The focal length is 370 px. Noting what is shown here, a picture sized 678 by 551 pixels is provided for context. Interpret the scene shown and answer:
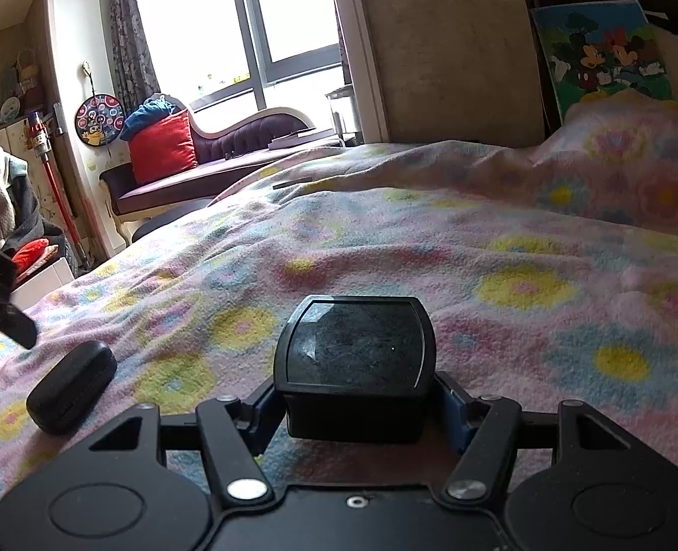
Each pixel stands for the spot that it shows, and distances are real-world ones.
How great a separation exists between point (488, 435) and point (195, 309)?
0.260m

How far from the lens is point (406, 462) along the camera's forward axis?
0.126m

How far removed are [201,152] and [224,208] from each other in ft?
5.055

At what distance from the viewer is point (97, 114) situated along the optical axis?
6.345ft

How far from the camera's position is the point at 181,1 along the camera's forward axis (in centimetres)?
182.2

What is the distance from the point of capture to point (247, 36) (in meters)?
1.764

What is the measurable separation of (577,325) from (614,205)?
26.4 centimetres

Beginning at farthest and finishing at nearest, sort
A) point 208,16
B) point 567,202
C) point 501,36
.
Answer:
point 208,16
point 501,36
point 567,202

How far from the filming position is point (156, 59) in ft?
6.856

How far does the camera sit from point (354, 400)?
114 mm

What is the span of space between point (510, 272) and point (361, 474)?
0.159 meters

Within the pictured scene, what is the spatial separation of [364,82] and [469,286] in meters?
0.687

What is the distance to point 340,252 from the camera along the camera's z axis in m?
0.300

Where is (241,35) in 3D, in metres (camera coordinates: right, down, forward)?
(-0.582, -1.387, 1.798)

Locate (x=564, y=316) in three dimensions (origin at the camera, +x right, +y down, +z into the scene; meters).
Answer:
(0.117, 0.020, 0.169)

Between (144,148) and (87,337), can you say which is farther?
(144,148)

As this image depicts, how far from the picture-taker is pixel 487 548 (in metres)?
0.040

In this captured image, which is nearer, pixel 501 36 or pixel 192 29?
pixel 501 36

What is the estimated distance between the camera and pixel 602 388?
0.408ft

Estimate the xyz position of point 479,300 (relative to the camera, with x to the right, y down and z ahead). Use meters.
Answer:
(0.081, 0.014, 0.205)

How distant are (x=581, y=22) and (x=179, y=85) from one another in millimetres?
2408

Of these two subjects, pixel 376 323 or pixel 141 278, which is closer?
pixel 376 323

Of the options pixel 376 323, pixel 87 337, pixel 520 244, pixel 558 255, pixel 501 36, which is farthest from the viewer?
pixel 501 36
